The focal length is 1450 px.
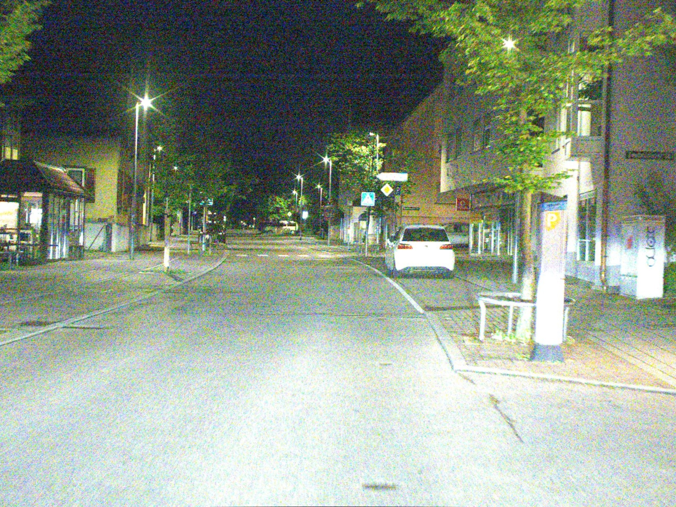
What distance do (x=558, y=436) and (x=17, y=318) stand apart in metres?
13.0

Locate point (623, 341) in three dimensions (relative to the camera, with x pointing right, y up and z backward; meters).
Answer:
(3.80, -1.16, -19.30)

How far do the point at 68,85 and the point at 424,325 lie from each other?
45.7 meters

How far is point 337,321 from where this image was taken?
23.1m

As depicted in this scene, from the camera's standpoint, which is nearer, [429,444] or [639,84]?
[429,444]

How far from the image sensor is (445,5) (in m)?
19.1

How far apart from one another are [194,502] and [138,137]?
6056cm

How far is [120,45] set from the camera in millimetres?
67380

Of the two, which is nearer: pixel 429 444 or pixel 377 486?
pixel 377 486

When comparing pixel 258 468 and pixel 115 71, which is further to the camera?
pixel 115 71

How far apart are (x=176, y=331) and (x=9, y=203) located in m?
30.4

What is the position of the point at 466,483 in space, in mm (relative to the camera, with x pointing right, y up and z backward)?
(795, -1415, -8993)

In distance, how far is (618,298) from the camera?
1133 inches

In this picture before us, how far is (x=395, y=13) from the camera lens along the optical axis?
60.2 feet

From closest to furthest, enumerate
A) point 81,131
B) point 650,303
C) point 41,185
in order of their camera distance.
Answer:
point 650,303, point 41,185, point 81,131

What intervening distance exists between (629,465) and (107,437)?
3801mm

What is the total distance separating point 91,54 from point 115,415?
5666 cm

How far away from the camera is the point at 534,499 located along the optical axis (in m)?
8.40

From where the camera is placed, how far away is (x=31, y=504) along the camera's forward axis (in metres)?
8.06

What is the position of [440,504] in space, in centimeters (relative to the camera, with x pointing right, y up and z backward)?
(58, -141, -821)

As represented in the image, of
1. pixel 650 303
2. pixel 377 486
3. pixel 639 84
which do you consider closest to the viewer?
pixel 377 486

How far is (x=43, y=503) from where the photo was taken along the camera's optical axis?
26.7 ft

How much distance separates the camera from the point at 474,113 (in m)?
63.8
